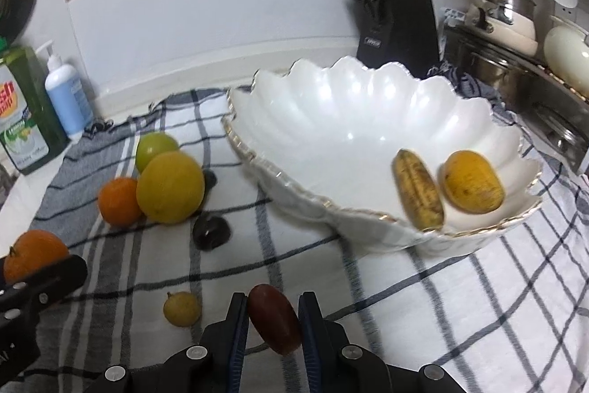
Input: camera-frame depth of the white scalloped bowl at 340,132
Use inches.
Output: 11.2 in
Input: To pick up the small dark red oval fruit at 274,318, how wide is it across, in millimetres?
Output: 19 mm
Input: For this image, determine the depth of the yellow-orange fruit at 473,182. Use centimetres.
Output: 16.8 cm
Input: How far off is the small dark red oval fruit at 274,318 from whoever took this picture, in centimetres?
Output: 11.1 cm
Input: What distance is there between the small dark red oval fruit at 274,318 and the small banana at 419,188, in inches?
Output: 5.7 in
